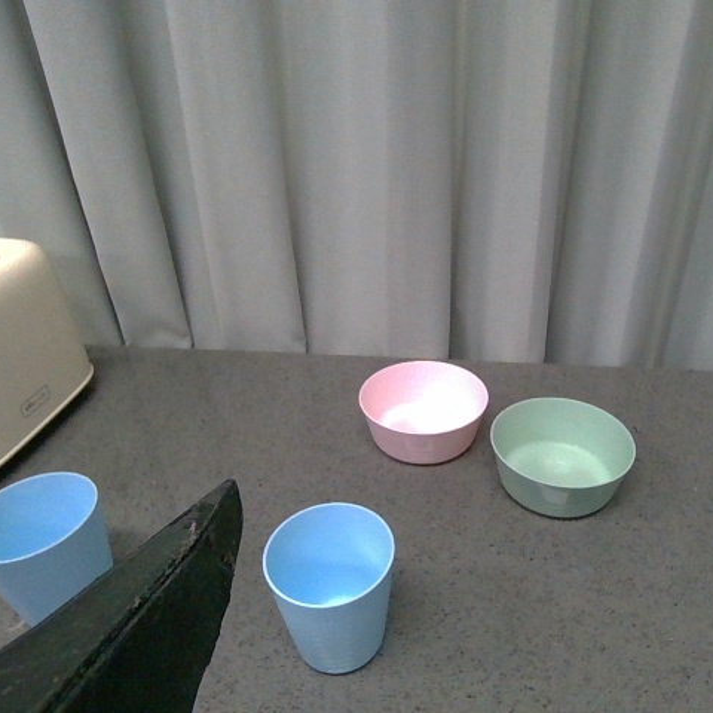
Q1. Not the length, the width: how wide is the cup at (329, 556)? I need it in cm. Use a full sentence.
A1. The true width of the cup at (329, 556) is 7.0 cm.

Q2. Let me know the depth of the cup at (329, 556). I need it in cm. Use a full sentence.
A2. Relative to the camera, the cup at (329, 556) sits at a depth of 39.1 cm.

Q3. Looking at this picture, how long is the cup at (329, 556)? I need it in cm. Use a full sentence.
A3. The length of the cup at (329, 556) is about 9.9 cm.

